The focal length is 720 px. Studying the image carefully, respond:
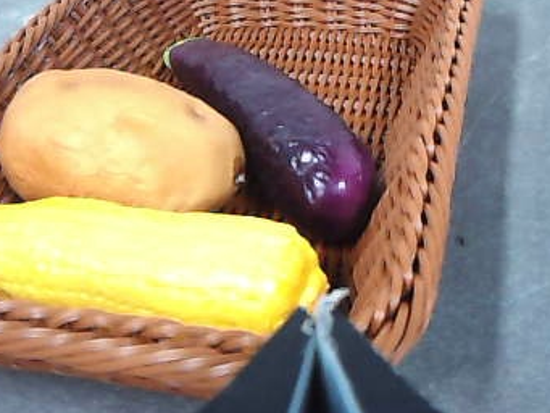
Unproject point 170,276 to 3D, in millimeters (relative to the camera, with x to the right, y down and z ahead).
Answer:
(-31, 21, 219)

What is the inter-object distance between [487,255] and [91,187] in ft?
0.491

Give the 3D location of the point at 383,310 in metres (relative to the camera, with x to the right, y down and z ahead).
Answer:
(0.027, 0.026, 0.182)

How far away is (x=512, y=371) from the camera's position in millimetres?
240

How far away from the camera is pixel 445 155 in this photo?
0.757 ft

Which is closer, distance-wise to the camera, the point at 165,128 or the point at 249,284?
the point at 249,284

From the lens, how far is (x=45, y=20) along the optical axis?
32.8 cm

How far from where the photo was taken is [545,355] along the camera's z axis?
0.243 meters

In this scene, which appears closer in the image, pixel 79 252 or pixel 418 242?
pixel 418 242

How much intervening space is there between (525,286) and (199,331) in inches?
5.47

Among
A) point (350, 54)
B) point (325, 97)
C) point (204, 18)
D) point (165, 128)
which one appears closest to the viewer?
point (165, 128)

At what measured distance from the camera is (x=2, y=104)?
0.298 meters

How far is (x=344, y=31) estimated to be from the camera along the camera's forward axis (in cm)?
39.8

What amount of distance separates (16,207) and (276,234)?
0.094 metres

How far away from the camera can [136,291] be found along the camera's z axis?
22.1cm

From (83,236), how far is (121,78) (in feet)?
0.215

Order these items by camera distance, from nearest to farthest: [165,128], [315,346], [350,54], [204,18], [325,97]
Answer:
[315,346] < [165,128] < [325,97] < [350,54] < [204,18]

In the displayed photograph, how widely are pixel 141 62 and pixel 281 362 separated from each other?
29.4 cm

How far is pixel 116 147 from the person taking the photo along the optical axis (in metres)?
0.250

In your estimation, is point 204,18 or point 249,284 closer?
point 249,284

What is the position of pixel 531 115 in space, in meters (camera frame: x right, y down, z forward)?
(0.124, -0.044, 0.342)

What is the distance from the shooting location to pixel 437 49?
11.50 inches

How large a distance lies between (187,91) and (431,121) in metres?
0.141
